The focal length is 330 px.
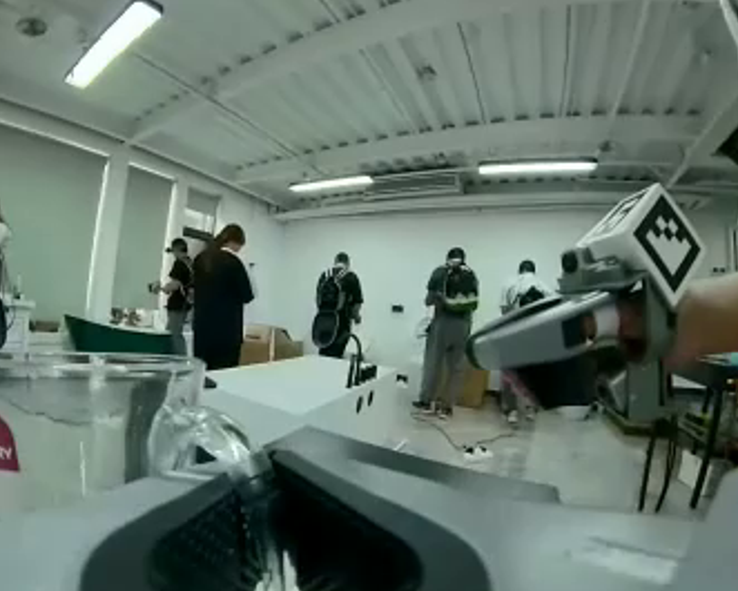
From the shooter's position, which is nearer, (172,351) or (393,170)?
(172,351)

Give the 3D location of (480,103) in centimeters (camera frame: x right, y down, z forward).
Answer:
(109.4, -171.2, 293.8)

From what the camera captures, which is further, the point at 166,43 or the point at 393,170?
the point at 393,170

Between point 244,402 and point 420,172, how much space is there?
12.042 feet

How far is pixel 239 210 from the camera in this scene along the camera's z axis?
4.90 m

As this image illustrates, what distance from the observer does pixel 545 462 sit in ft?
8.02

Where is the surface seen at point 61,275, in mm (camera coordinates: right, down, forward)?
(-3236, -221, 2606)

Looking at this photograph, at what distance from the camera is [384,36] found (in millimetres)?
1882

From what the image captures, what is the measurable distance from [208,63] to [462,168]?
9.850 ft

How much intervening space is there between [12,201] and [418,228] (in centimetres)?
510.2

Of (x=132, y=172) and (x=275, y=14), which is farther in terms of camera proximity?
(x=132, y=172)

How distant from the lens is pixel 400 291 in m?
5.12

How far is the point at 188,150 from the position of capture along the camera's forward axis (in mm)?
3694

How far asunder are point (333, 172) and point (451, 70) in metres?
2.33

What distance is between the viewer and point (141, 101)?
2.55m

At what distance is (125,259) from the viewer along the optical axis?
332.0 centimetres

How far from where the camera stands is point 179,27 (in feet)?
5.71

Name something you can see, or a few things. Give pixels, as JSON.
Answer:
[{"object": "glass jug", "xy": [70, 431]}]
